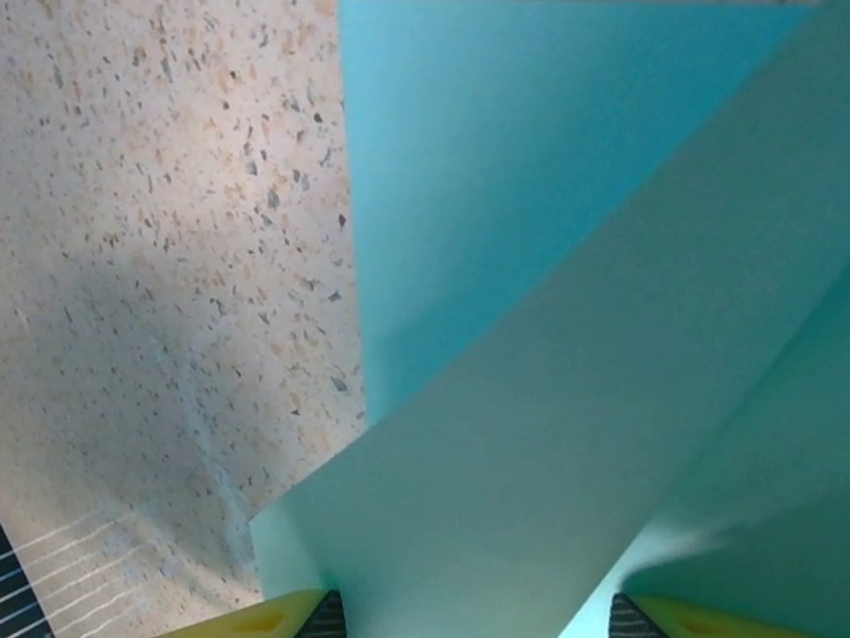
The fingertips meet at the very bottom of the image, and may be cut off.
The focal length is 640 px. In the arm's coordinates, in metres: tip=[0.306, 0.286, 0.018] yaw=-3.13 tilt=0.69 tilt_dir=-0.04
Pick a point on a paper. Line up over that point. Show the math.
Paper: pixel (469, 524)
Spot straight below the gripper: (483, 620)
Error right in the picture ~ -0.001 m
Error up in the picture ~ 0.017 m
Picture right, in the arm's axes = (cos(yaw), sin(yaw)) = (cos(-3.13), sin(-3.13)) = (-1.000, -0.012)
Picture up, in the arm's axes = (-sin(yaw), cos(yaw)) = (0.012, -1.000)
Move = error right * picture right + error up * picture up = -0.001 * (-1.000, -0.012) + 0.017 * (0.012, -1.000) = (0.001, -0.017) m
Goal = tip + move = (0.306, 0.286) + (0.001, -0.017) = (0.307, 0.269) m
Length of the move = sqrt(0.001**2 + (-0.017)**2) = 0.017 m
Lined up before the move (within 0.02 m)? 0.017 < 0.02, so yes
